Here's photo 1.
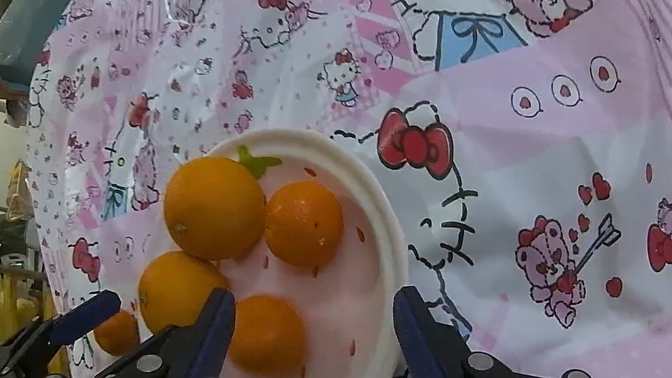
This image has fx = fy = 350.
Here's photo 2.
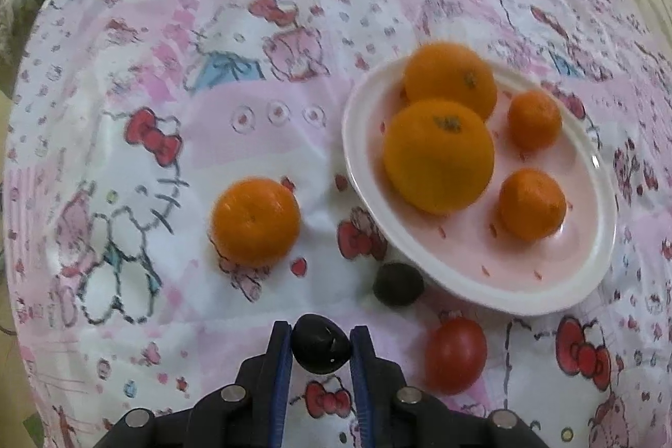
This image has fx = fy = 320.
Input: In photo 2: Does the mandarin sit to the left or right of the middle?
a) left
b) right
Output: b
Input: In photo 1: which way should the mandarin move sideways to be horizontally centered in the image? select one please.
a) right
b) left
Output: a
